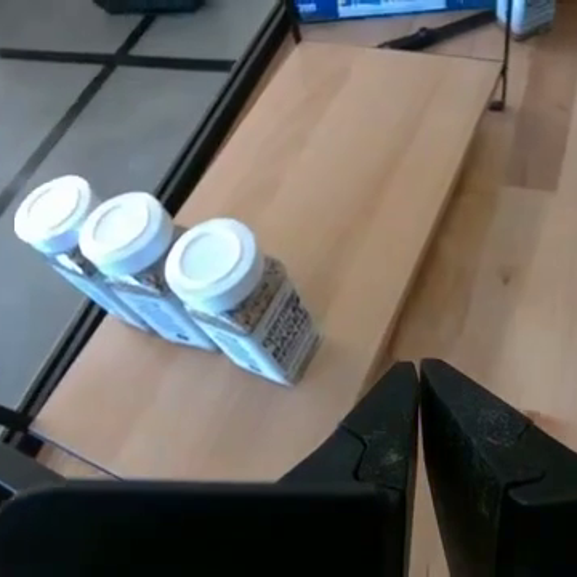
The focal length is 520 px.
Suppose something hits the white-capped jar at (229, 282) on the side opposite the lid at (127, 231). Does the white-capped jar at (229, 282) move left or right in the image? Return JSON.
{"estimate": "left"}
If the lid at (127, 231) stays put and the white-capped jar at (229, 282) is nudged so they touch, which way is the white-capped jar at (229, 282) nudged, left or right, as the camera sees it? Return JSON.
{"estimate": "left"}
